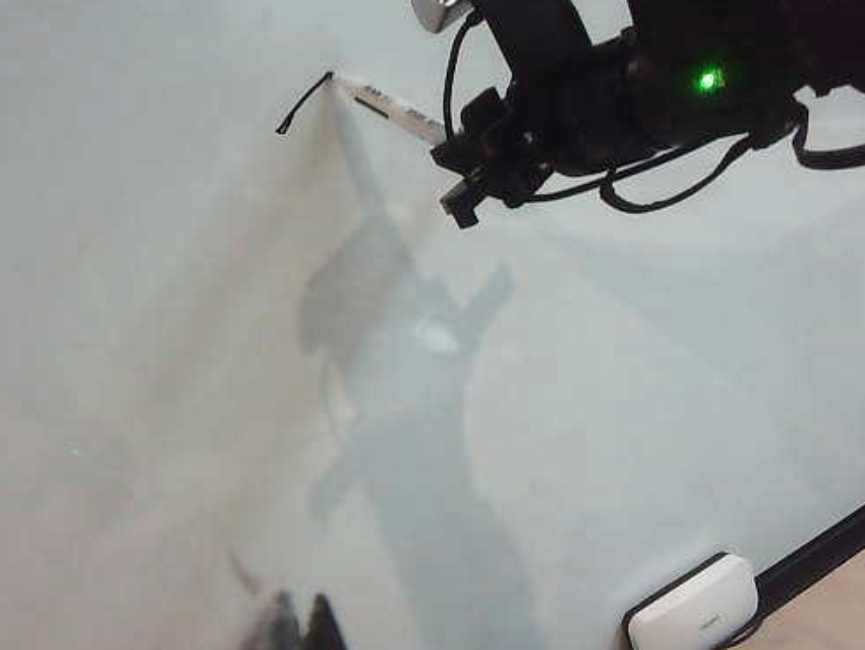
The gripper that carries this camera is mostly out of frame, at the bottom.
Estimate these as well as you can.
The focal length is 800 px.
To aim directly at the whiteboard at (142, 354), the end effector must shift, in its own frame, down.
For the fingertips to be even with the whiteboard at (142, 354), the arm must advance 36.0cm.
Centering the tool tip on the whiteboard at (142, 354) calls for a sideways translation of 14.1cm left.
